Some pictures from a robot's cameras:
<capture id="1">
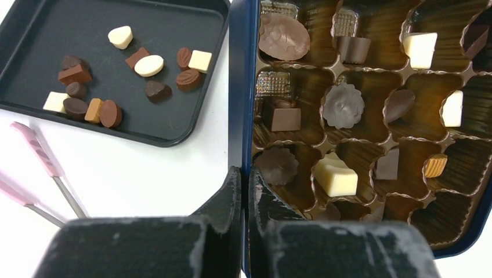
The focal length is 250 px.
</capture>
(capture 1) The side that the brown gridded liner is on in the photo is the right.
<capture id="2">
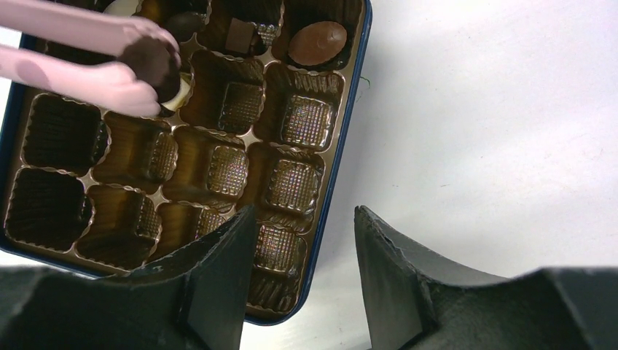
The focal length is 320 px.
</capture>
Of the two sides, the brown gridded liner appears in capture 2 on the left.
